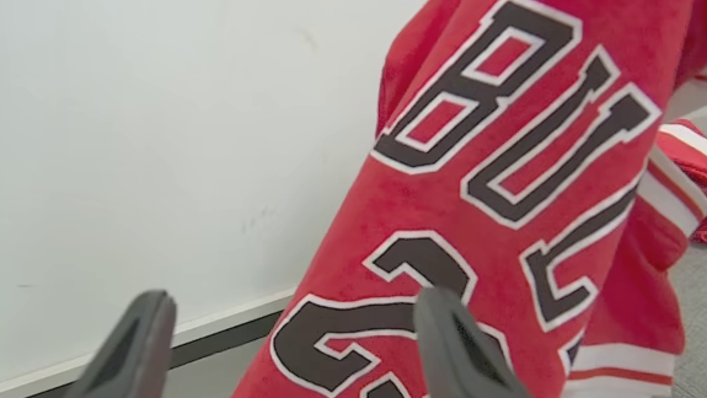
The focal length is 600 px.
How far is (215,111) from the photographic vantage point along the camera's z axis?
27.16 inches

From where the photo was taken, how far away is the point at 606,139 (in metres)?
0.152

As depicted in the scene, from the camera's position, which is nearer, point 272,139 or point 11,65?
point 11,65

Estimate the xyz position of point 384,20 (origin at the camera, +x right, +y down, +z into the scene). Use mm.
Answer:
(36, -221, 779)

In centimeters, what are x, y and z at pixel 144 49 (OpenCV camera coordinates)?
(-21.4, -15.3, 61.0)

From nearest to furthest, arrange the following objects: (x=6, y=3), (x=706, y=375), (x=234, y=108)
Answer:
(x=706, y=375) < (x=6, y=3) < (x=234, y=108)

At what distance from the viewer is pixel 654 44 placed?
15.2cm

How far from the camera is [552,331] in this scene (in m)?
0.150

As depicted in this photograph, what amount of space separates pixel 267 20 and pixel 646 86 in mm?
580

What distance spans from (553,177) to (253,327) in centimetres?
75.6

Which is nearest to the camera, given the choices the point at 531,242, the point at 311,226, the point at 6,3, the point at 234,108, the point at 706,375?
the point at 531,242

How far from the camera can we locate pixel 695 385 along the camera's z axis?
17.38 inches

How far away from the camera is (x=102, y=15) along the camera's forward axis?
571mm

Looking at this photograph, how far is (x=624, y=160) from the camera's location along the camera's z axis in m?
0.152

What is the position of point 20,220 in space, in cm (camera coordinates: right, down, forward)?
(-35.3, 2.1, 60.0)

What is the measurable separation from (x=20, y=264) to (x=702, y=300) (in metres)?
0.652

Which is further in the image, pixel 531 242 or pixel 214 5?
pixel 214 5

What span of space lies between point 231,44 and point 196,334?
15.19 inches

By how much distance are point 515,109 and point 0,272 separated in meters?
0.630

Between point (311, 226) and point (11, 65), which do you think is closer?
point (11, 65)

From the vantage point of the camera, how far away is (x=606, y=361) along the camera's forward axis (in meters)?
0.221

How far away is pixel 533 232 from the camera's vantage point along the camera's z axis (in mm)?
151

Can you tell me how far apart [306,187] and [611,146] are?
2.248 ft
